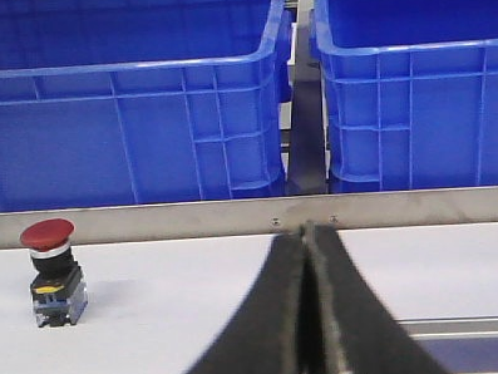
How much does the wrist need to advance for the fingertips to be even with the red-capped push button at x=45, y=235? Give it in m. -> 0.305 m
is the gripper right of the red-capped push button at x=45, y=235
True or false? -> True
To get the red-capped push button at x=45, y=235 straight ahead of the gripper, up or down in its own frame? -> Down
